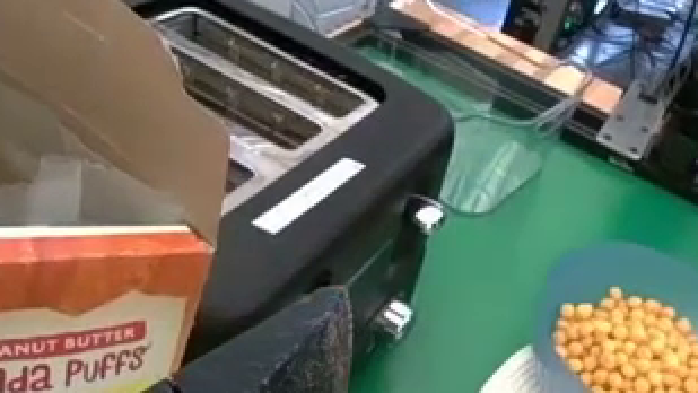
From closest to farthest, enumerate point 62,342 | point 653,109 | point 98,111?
point 62,342 → point 98,111 → point 653,109

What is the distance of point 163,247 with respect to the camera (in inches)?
7.20

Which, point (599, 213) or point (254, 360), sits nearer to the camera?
point (254, 360)

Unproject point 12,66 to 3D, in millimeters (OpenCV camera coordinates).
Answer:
(-91, -36, 221)

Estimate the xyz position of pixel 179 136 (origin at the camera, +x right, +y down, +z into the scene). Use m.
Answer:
(-0.040, -0.015, 0.187)

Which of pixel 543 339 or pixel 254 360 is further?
pixel 543 339

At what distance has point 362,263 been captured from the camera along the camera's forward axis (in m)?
0.384

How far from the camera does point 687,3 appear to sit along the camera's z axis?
2.911m

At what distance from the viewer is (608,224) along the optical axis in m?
0.672

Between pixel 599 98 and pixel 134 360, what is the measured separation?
75.4cm

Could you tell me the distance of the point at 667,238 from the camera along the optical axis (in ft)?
2.200

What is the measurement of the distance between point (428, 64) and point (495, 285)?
13.49 inches

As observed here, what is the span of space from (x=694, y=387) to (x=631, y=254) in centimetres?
10.9

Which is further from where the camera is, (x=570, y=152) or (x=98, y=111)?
(x=570, y=152)

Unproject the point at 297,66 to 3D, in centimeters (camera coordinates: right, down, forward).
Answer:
(-3.0, -8.1, 47.1)

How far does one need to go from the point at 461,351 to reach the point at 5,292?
0.398m

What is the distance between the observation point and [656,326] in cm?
52.1

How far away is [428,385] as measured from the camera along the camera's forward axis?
0.496 meters

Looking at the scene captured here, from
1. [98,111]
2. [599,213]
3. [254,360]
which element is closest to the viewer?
[254,360]

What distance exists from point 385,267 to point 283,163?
0.091 m

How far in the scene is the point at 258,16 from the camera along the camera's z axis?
490 mm

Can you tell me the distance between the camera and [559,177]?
2.366ft
